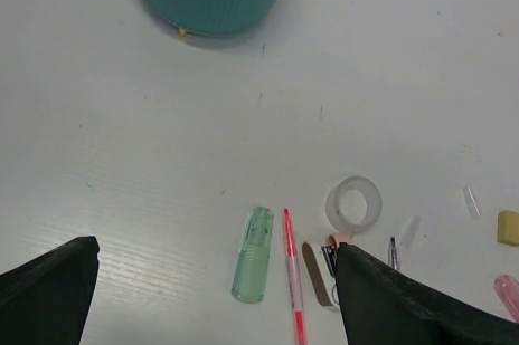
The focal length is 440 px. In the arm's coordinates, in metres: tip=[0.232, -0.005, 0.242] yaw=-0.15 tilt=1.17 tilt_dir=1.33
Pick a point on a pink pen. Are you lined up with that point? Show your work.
Pink pen: pixel (290, 242)
Going straight down, the gripper lands at: (166, 295)
Gap right in the image ≈ 0.108 m
Gap up in the image ≈ 0.049 m
Image right, in the arm's axes = (cos(yaw), sin(yaw)) = (cos(-0.15), sin(-0.15)) = (0.989, -0.149)
Image up, in the arm's axes = (-sin(yaw), cos(yaw)) = (0.149, 0.989)
Move = gap right × image right + gap up × image up = 0.108 × (0.989, -0.149) + 0.049 × (0.149, 0.989) = (0.114, 0.032) m
Goal = tip + move = (0.232, -0.005) + (0.114, 0.032) = (0.346, 0.027) m
Length of the move = √(0.114² + 0.032²) = 0.118 m
Lined up (within 0.02 m)? 0.118 ≥ 0.02, so no
